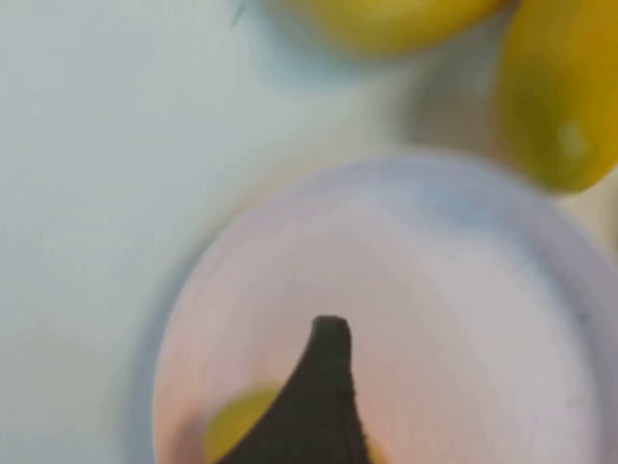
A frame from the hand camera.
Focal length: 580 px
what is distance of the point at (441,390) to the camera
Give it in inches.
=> 9.1
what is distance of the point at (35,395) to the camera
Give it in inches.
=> 10.5
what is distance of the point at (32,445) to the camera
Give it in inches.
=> 10.5
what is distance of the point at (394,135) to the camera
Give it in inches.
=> 9.3
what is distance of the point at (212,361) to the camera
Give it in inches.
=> 9.7
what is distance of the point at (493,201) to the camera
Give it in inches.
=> 8.9
